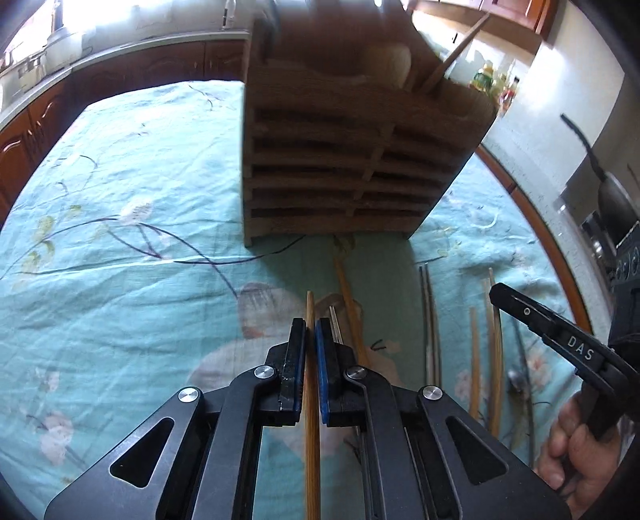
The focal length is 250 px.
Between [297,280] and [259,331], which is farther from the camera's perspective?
[297,280]

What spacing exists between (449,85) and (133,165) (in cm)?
27.4

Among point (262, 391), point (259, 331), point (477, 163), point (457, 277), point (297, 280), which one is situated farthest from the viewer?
point (477, 163)

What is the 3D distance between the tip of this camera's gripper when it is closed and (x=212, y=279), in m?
0.063

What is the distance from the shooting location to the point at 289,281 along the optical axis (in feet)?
0.503

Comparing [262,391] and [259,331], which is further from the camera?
[259,331]

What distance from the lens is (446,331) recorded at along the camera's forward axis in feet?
0.511

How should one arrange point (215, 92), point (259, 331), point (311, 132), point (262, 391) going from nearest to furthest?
point (262, 391), point (311, 132), point (259, 331), point (215, 92)

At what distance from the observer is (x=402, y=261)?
18.3 centimetres

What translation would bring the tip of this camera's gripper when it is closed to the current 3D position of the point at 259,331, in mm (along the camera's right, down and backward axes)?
(-27, 3, -1)

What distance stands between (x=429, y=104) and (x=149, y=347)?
0.194 m

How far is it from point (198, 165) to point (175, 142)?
2.23 inches

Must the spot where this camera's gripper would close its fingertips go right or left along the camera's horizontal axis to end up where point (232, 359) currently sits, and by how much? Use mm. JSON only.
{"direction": "left", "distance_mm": 40}

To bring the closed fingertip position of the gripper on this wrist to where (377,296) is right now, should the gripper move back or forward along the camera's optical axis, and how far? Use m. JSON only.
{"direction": "forward", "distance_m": 0.030}

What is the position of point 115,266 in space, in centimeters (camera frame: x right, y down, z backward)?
(-12.9, 0.2, -12.8)

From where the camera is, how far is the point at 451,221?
0.231m

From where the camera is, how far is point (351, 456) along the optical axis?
0.100 meters

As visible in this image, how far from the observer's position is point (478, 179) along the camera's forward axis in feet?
1.067

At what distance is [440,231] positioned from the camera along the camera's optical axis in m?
0.216

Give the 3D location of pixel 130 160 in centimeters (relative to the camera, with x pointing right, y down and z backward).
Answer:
(-17.7, -10.2, -18.4)

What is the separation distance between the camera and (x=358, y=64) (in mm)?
102

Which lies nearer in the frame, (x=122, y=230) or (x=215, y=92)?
(x=122, y=230)

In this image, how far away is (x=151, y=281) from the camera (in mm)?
131

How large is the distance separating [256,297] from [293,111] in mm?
102

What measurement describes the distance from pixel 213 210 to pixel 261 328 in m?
0.095

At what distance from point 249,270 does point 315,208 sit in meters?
0.055

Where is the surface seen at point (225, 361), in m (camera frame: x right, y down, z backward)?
(-0.044, 0.052, -0.118)
